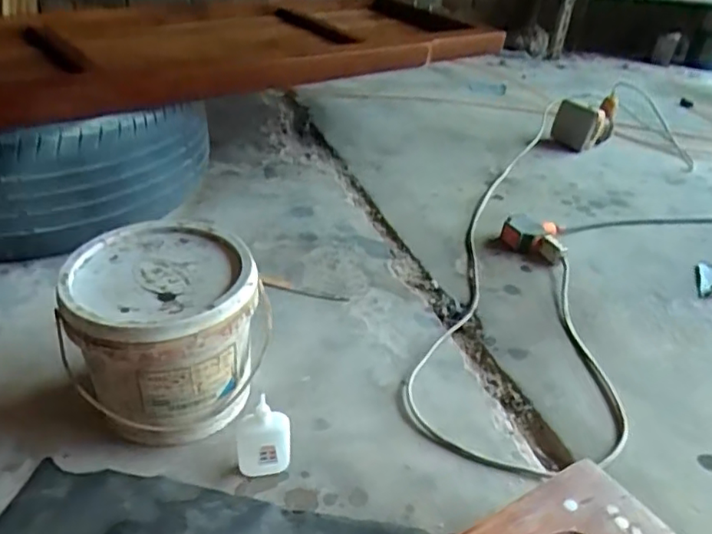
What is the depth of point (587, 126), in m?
1.40
